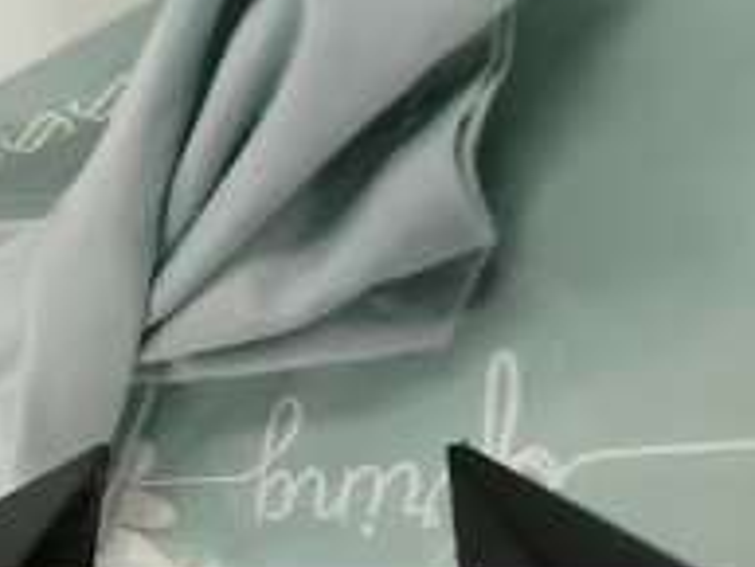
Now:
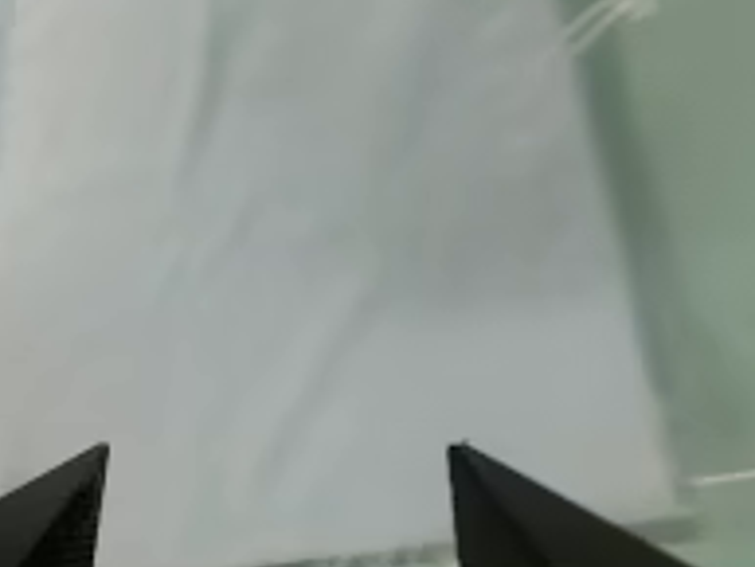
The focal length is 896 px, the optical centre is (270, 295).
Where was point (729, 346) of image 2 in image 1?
out of view
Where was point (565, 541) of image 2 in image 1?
on the gripper
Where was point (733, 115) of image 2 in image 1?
out of view
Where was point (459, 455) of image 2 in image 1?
on the gripper
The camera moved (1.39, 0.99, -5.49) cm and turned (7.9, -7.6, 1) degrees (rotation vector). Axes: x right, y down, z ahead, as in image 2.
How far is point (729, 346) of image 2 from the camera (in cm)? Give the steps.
Same point in image 1: out of view, so can't triangulate
Estimated depth ≈ 21.5 cm
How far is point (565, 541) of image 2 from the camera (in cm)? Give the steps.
Same point in image 1: it moves with the camera, so can't triangulate
Estimated depth ≈ 14.3 cm
